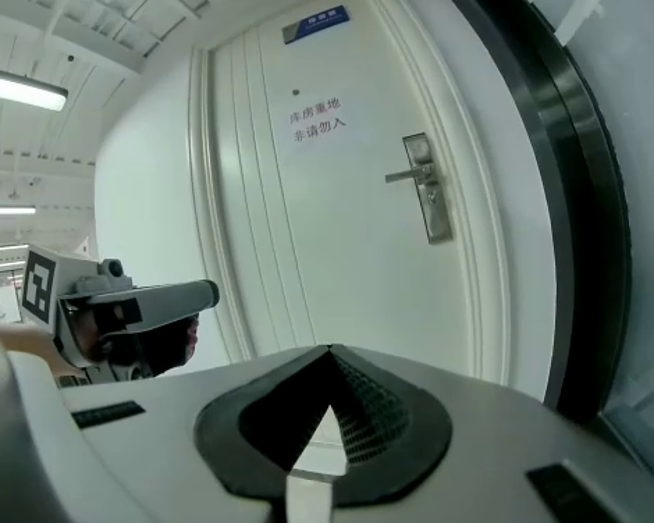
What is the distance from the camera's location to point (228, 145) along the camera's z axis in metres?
0.748

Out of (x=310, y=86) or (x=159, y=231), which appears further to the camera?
(x=159, y=231)

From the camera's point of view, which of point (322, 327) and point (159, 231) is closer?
point (322, 327)

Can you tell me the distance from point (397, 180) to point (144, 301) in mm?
580

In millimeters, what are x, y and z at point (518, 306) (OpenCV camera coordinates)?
(570, 148, 498)

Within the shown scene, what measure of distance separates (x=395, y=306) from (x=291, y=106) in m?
0.795

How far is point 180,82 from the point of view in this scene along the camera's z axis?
0.749 metres

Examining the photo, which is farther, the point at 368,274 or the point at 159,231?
the point at 159,231

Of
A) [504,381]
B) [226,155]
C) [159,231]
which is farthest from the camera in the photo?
[159,231]

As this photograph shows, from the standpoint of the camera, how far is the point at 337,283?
0.694m

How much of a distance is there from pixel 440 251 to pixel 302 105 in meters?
0.687

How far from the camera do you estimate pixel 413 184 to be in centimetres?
57.6

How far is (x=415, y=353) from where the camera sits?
64.9 centimetres

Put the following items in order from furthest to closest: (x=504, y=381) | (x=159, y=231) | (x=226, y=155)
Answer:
(x=159, y=231)
(x=226, y=155)
(x=504, y=381)

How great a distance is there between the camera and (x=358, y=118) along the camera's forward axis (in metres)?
0.591

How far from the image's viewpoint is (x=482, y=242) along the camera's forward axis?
507mm

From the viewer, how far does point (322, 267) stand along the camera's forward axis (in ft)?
2.304

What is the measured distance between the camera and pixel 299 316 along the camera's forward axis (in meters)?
0.754

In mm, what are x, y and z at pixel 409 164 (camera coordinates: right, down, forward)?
(252, -290, 570)

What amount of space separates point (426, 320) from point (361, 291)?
0.752 feet

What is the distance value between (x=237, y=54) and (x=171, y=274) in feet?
3.640

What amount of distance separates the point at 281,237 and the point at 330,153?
33.3cm

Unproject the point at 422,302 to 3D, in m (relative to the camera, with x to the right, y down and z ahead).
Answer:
(0.295, 0.131, 0.619)
